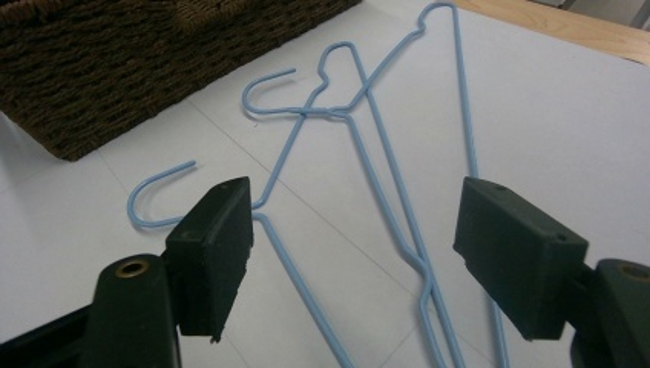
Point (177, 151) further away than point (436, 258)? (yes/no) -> Yes
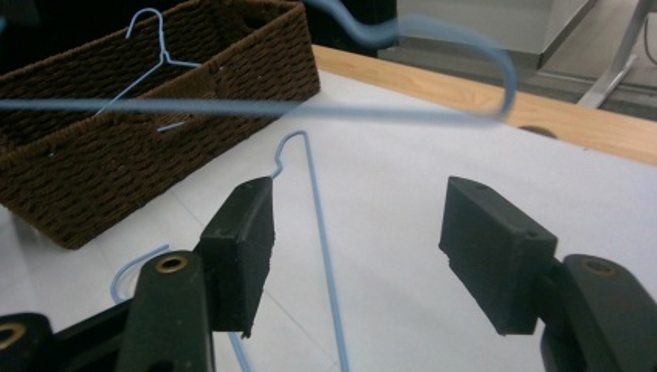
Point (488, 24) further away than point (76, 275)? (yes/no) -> Yes
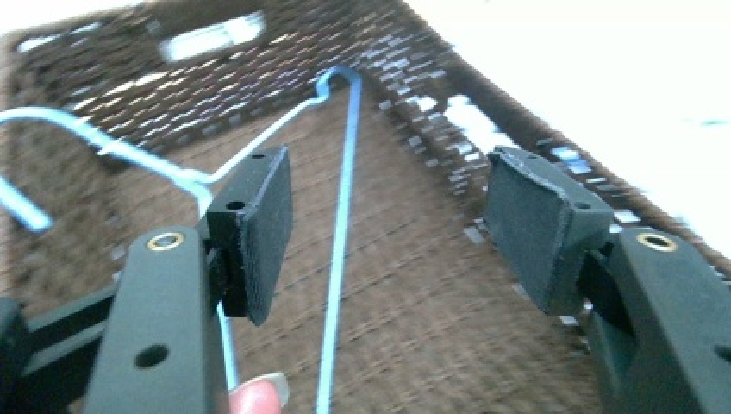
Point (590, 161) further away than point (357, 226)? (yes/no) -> No
